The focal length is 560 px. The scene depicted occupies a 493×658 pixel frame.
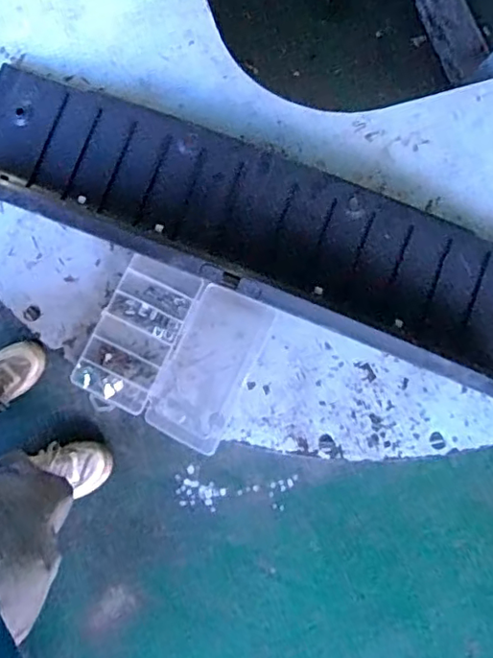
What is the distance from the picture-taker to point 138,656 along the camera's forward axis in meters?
1.283

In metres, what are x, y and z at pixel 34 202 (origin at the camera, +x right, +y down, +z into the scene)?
(-0.278, -0.166, 0.695)

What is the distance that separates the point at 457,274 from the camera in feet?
2.585

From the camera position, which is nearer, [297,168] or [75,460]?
[297,168]

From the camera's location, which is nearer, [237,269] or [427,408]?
[237,269]

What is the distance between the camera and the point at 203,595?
129.8cm

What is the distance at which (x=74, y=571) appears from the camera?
1.234 meters

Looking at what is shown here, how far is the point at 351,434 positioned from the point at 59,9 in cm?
77.5

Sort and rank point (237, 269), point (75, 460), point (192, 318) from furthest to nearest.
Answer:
1. point (75, 460)
2. point (192, 318)
3. point (237, 269)

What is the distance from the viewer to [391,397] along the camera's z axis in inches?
32.29

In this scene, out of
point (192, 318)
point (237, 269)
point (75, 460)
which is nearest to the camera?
point (237, 269)

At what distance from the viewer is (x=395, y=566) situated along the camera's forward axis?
1.330 metres

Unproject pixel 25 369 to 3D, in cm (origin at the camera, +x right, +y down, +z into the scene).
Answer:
(-47.6, 7.9, 120.5)

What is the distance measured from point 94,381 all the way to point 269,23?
52.44 inches

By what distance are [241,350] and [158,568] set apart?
2.277 feet

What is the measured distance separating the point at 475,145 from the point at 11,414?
3.445 feet

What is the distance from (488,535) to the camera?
1.412 metres

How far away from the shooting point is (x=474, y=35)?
4.716ft

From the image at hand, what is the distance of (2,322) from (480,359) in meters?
0.985

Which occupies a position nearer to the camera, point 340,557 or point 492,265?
point 492,265

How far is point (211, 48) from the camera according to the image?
0.828 m

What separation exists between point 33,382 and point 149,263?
0.620 meters

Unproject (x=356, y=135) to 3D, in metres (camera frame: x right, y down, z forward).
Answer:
(0.168, -0.301, 0.843)
